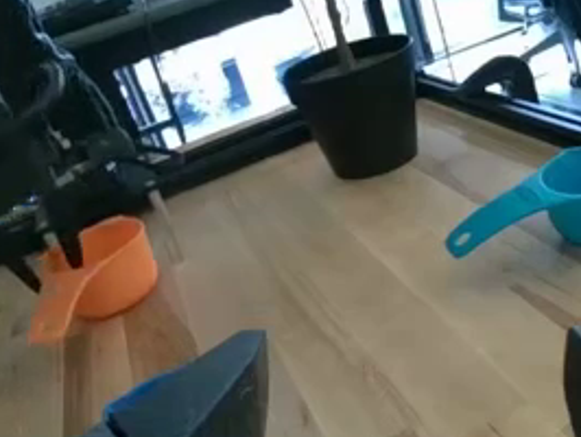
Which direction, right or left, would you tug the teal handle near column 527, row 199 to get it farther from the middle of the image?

right

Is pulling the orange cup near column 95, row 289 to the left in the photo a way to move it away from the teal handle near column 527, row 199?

yes

